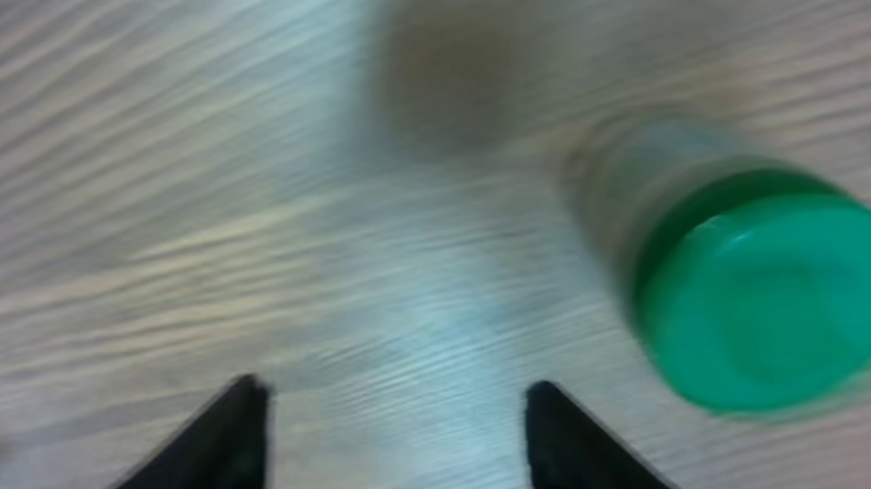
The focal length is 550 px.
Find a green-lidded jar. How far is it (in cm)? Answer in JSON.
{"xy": [765, 269], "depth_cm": 12.2}
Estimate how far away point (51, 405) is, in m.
0.26
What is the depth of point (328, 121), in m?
0.20
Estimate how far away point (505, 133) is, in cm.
20.1
